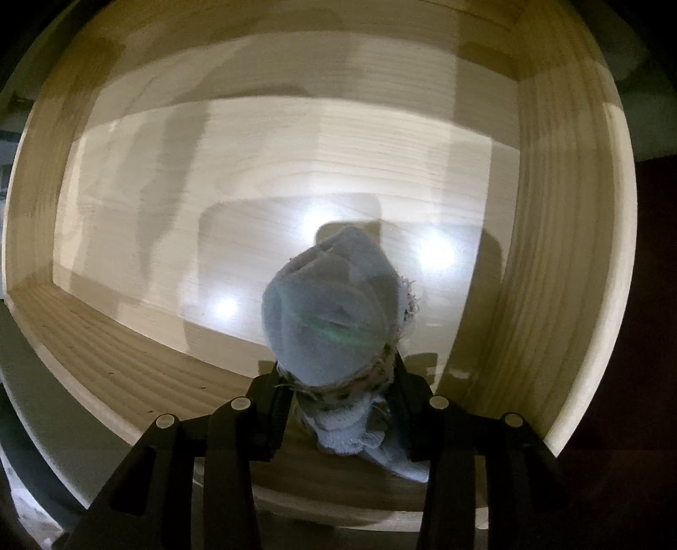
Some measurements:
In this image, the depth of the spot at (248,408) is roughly 3 inches.
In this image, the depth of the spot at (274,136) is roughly 4 inches.
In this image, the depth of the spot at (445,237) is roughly 4 inches.
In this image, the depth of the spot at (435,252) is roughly 4 inches.
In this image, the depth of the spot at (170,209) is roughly 5 inches.
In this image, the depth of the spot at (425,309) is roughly 5 inches.
